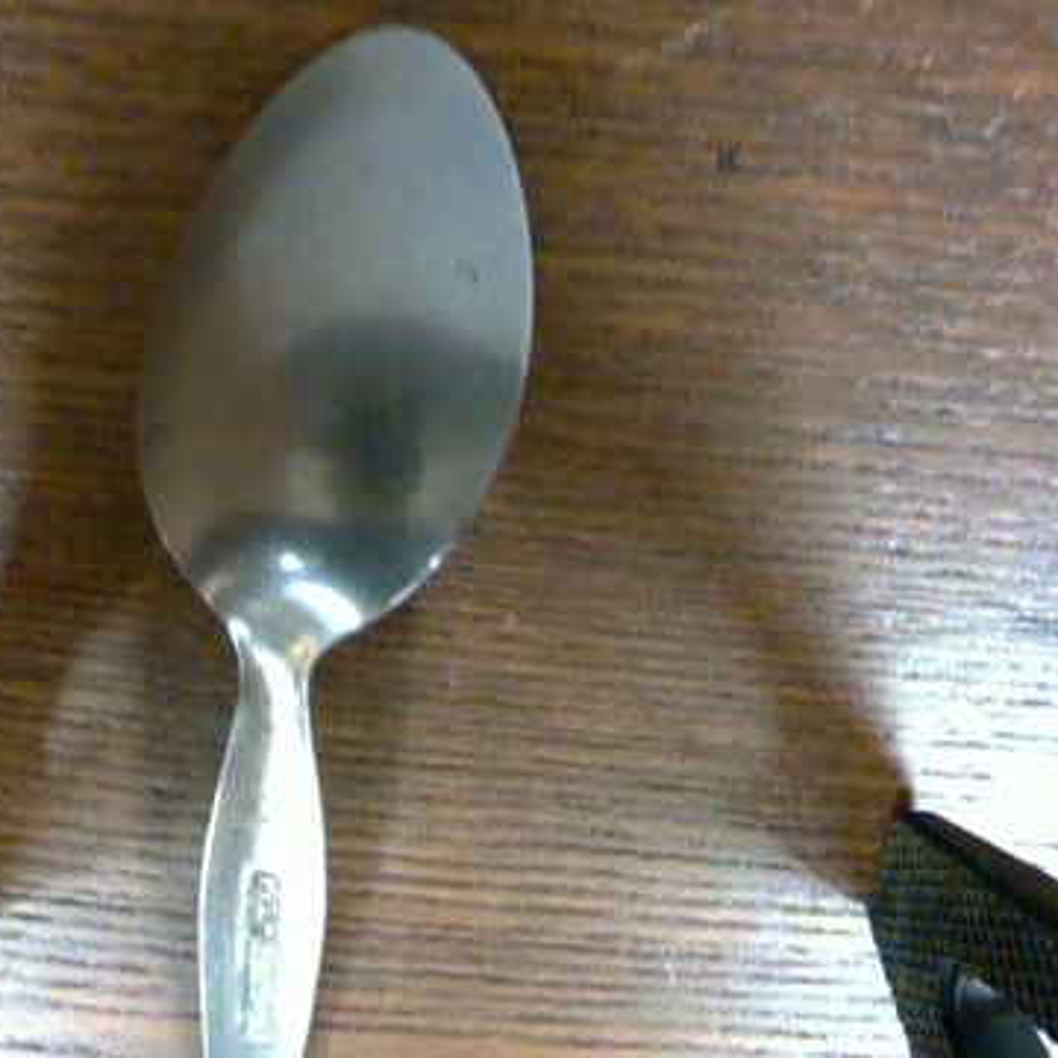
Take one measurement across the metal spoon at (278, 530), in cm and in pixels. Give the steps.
Physical span ~ 2.4 cm
Endpoints: (144, 485), (425, 580)
Apparent span = sqrt((425 - 144)**2 + (580 - 485)**2) = 297 px
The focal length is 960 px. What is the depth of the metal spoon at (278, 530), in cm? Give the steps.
Depth = focal length * physical span / apparent span = 960 * 2.4 / 297 = 7.8 cm
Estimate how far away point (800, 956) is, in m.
0.101
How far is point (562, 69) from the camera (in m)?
0.073
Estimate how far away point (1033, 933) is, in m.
0.071
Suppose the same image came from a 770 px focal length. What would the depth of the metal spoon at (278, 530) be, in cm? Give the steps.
Depth = focal length * physical span / apparent span = 770 * 2.4 / 297 = 6.2 cm
